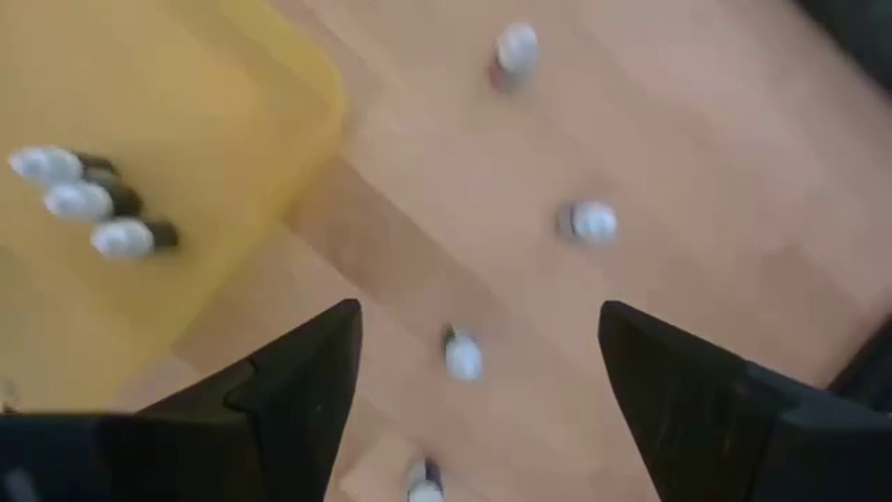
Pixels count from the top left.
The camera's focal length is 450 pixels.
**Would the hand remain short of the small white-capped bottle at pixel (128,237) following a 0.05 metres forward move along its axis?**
yes

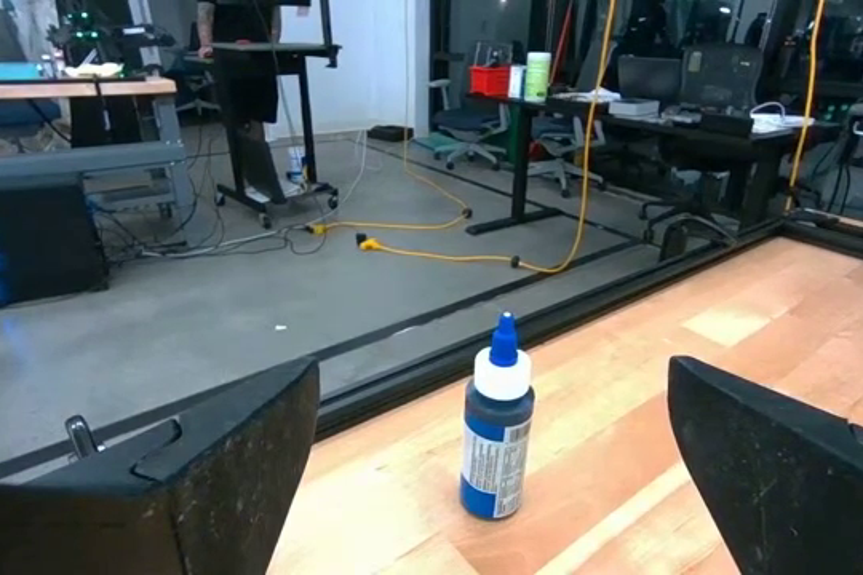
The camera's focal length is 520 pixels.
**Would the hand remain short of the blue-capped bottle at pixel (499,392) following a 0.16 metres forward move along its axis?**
no

